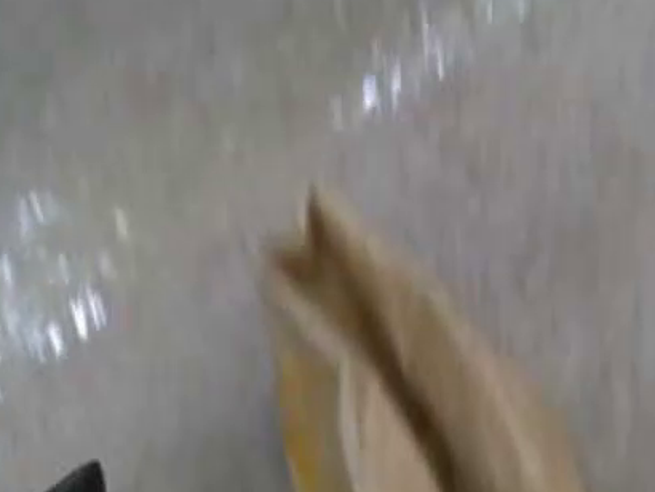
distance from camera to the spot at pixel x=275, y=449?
Roughly 20.1 cm.
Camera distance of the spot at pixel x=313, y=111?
Around 24.4 cm.
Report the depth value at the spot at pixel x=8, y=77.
Depth: 25.6 cm.
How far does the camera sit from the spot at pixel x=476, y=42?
Roughly 25.1 cm.
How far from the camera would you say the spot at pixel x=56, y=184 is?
Looks like 23.8 cm.
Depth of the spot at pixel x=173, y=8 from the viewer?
Roughly 26.4 cm.
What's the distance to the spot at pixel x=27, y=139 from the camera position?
Around 24.6 cm.
